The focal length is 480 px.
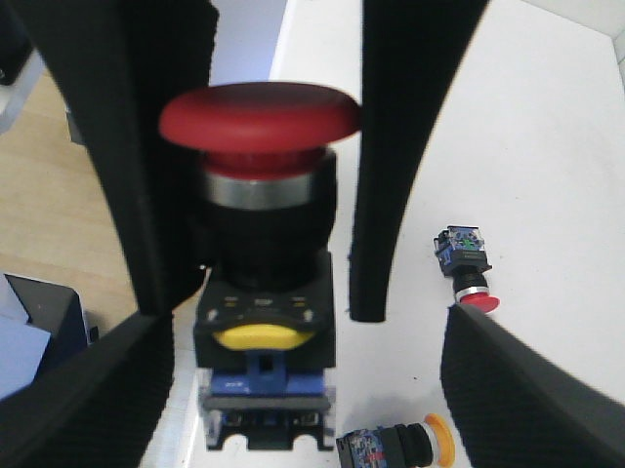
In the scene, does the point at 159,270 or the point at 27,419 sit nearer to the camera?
the point at 27,419

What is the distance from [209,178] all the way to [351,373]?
319mm

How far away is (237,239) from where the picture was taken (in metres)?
0.089

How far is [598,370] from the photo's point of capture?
0.439m

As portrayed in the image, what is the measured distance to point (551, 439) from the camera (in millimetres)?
70

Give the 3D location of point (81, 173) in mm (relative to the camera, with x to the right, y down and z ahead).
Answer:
(-567, -124, 1206)

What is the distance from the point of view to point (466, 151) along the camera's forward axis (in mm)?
504

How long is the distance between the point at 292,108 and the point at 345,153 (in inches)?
15.18

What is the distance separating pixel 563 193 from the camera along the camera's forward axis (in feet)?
1.694

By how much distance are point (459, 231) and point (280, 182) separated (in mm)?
379

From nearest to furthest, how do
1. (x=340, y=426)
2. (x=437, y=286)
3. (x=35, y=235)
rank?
(x=340, y=426)
(x=437, y=286)
(x=35, y=235)

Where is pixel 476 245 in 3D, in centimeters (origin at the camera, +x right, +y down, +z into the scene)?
(14.8, 2.0, 43.0)

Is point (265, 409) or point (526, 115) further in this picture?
point (526, 115)

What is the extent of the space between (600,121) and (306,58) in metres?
0.364

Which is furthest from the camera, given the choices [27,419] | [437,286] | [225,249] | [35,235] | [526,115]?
[35,235]

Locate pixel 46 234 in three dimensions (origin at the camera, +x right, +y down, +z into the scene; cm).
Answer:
(-60.6, 2.7, 111.9)

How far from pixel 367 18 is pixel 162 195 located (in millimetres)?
48

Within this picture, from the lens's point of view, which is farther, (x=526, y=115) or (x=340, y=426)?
(x=526, y=115)

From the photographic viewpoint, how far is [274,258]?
3.59 inches

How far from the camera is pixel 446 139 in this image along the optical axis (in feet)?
1.653

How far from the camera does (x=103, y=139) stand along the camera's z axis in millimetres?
84

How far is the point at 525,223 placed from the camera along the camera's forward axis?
1.596 feet

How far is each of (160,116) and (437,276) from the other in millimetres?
382
